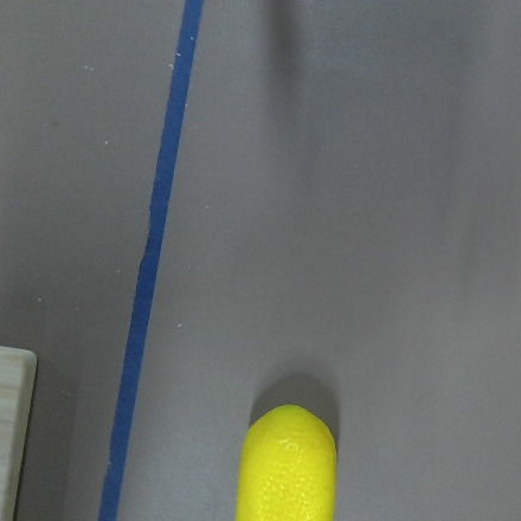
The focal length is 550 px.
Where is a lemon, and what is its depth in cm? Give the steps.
Position in the image: (285, 488)
Edge pixels: (238, 483), (335, 490)
Size in pixels = sqrt((335 - 238)^2 + (490 - 483)^2) = 97 px
True size ≈ 5.0 cm
Distance = focal length * true size / size in pixels = 550 * 5.0 / 97 = 28.4 cm
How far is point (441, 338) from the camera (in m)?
0.32
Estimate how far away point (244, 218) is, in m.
0.31
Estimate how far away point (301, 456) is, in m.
0.28
